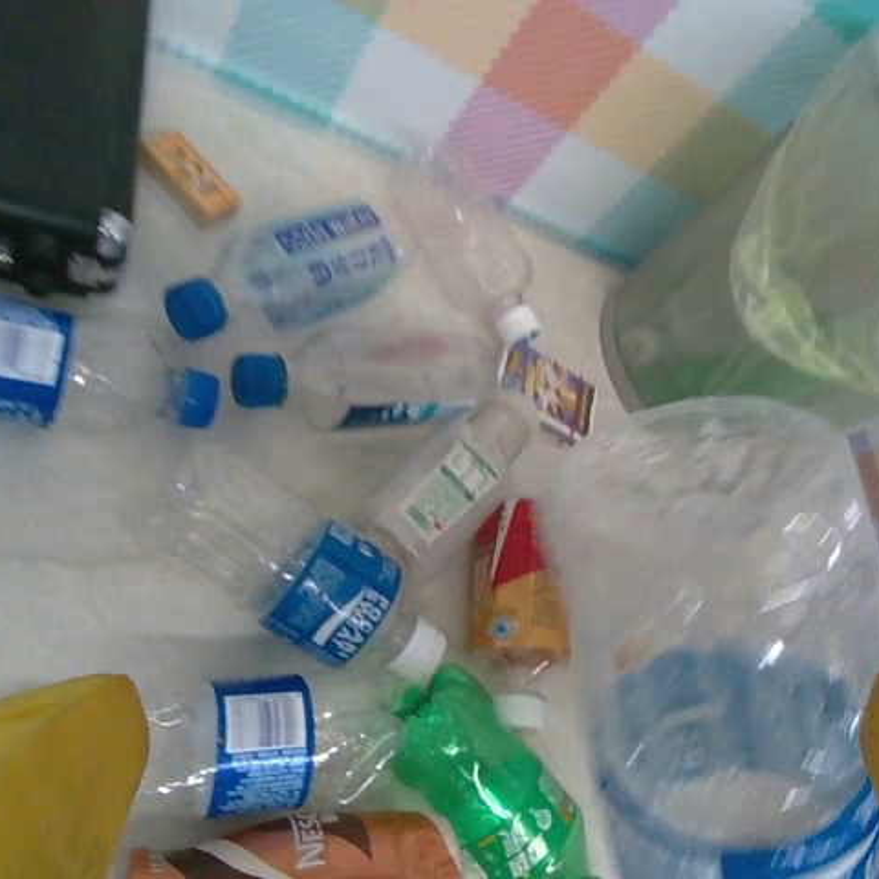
Going from the bottom of the image toward the top, which do you get to later: the green bottle at column 513, row 815 or the white cap at column 423, row 651?
=> The white cap
If a tape measure were stretched from the blue-capped bottle at column 0, row 358 to the white cap at column 423, row 651, which way would it unroll in the image, left or right?
=> Right
Which direction word would mislead someone about where the green bottle at column 513, row 815 is relative to the blue-capped bottle at column 0, row 358, right or left?
=> Left
